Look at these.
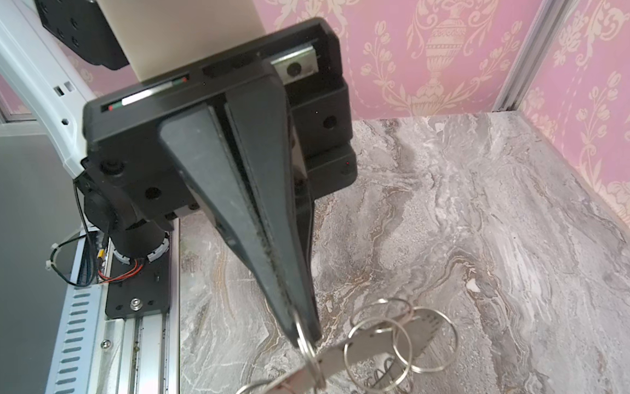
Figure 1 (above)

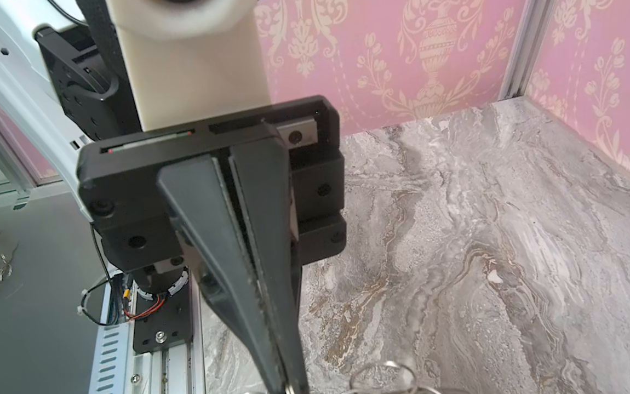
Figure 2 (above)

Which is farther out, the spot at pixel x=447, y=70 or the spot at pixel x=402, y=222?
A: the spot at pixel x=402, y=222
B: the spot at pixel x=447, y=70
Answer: B
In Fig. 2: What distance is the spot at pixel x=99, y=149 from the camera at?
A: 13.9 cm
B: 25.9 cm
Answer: A
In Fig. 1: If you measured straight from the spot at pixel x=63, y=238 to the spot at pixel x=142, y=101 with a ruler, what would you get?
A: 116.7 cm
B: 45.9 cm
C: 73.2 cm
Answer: B
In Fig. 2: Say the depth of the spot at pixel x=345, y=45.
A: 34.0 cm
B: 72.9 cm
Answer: B
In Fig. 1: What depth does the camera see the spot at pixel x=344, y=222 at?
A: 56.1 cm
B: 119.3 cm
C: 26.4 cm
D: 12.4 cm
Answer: A
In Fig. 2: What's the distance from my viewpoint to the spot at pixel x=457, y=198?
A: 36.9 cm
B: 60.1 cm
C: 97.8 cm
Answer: B
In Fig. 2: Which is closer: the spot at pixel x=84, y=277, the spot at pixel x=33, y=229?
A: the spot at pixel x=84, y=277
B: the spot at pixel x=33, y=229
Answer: A
